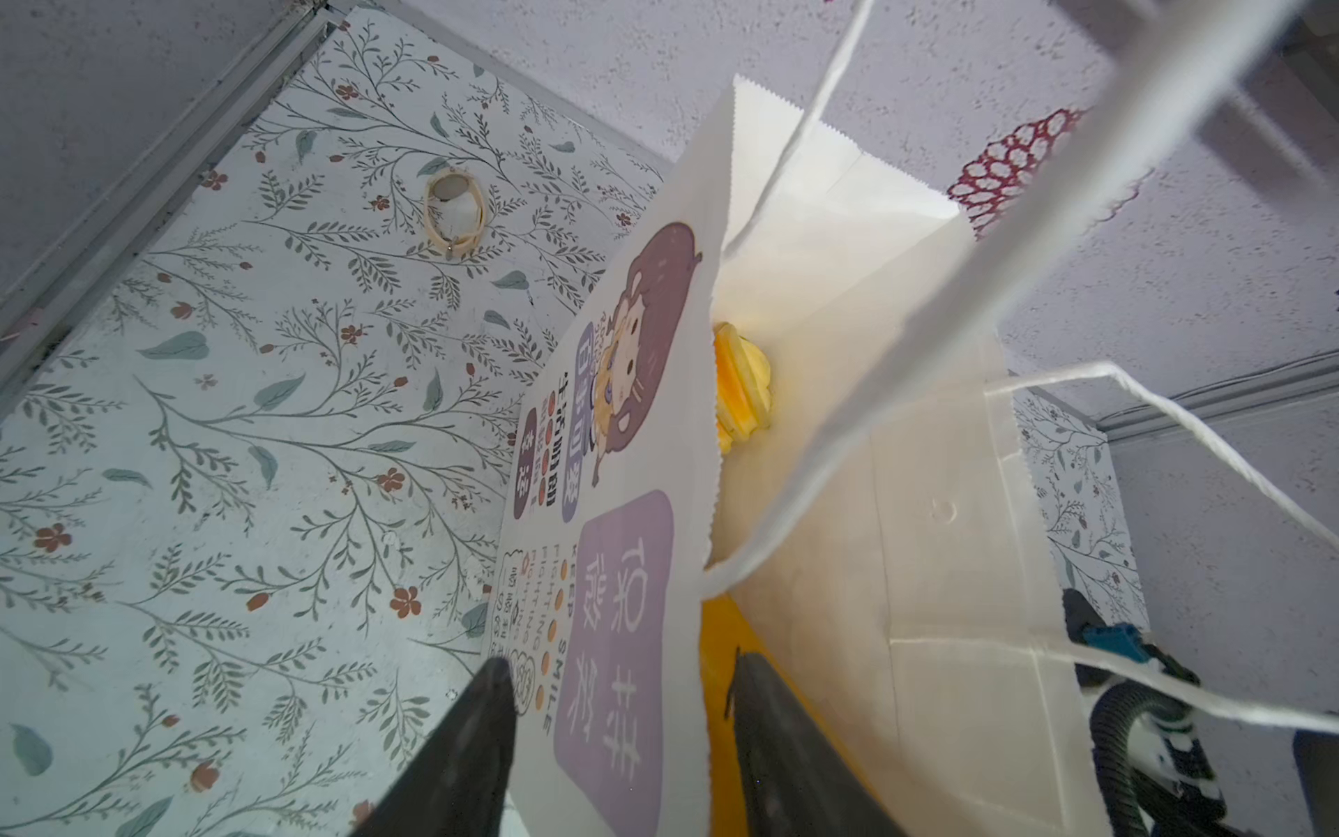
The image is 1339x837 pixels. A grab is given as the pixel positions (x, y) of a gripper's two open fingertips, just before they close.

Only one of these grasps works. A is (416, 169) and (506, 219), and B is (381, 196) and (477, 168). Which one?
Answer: A

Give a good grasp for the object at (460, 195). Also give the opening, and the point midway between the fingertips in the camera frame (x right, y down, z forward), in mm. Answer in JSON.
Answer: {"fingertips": [[410, 211], [496, 223]], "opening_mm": 68, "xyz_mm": [-149, -157, 400]}

